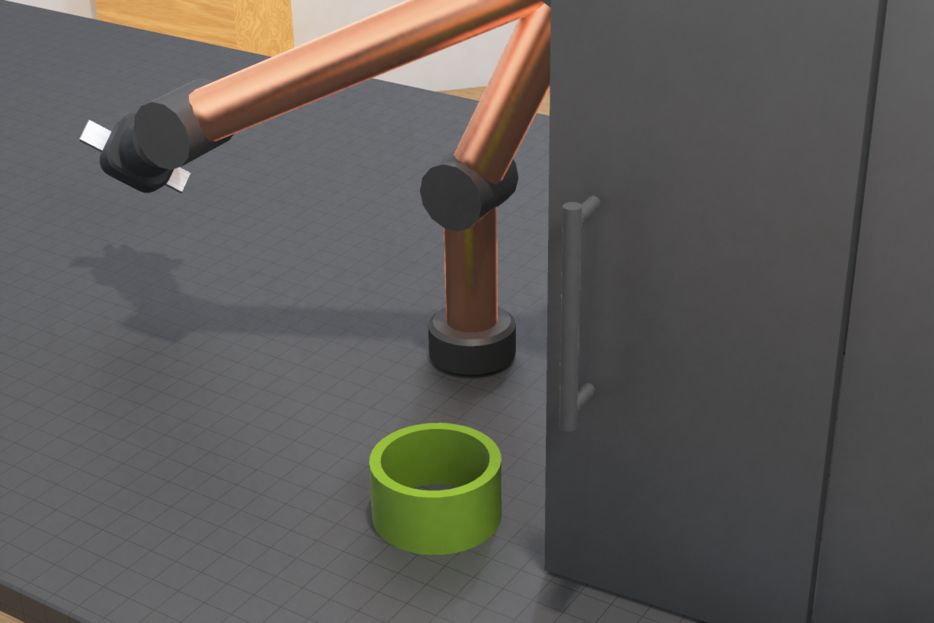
Order the spot at (541, 117) and the spot at (184, 416) by distance to the camera: which is closest?
The spot at (184, 416).
Depth to the spot at (219, 126), please. Use millimeters.
1167 mm.
I want to know how far the spot at (472, 419) is from the spot at (184, 416). Use millimeters.
227 mm.
Given the spot at (74, 287) and the spot at (472, 419), return the one closer to the camera.
The spot at (472, 419).
